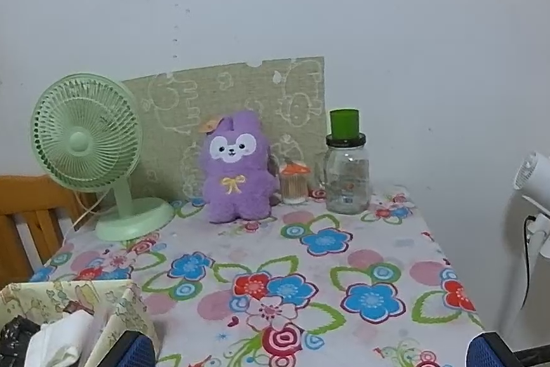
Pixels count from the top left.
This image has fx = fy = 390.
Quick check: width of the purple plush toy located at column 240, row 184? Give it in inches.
5.0 inches
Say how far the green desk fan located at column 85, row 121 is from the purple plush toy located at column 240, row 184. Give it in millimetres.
304 millimetres
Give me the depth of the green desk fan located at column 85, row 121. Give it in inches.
21.8 inches
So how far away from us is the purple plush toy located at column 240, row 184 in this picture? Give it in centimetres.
70.7 centimetres
